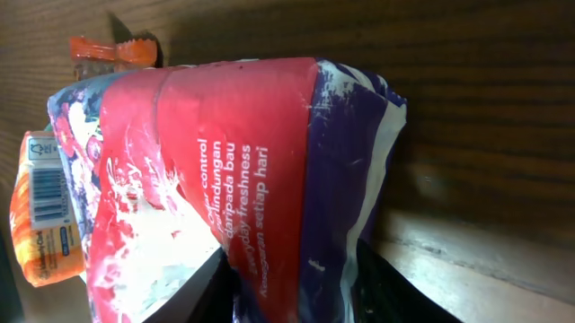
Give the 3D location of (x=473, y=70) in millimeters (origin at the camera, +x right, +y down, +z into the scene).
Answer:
(53, -25, 81)

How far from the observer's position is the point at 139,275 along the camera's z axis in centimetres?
9.8

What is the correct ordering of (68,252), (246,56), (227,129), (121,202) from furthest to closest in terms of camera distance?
(68,252)
(246,56)
(121,202)
(227,129)

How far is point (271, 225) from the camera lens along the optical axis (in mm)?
67

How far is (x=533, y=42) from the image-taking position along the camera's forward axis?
0.240 feet

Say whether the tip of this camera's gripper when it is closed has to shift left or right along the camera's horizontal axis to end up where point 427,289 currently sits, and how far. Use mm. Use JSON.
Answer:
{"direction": "right", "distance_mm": 50}

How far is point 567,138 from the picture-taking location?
0.074 m

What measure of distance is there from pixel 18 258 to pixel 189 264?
0.369 ft

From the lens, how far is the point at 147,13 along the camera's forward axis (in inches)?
5.71

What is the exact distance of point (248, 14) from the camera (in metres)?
0.115

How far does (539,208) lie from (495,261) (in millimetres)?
20

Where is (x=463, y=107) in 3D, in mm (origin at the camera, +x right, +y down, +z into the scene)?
(52, -15, 84)

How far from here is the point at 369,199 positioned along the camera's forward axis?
0.076m

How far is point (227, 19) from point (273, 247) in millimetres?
97

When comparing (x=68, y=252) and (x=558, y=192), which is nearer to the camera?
(x=558, y=192)

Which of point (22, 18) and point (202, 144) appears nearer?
point (202, 144)

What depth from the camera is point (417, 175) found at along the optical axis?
95 mm

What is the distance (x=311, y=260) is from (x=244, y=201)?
0.82 inches

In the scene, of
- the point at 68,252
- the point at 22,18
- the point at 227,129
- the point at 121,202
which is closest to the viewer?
the point at 227,129

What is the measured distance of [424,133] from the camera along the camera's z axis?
91 mm

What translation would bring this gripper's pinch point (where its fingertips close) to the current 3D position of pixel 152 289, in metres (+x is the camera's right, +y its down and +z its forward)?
(-0.044, 0.008, 0.001)

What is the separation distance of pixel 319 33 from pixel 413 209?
6.9cm

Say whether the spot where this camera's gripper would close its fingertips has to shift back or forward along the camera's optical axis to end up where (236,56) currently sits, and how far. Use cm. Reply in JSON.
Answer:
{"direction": "forward", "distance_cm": 2.8}

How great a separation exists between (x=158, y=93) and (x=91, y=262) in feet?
0.250

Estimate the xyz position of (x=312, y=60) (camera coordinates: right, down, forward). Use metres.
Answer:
(0.006, -0.021, 0.062)

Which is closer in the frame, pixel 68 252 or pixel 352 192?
pixel 352 192

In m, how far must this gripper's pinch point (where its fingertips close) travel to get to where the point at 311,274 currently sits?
0.028
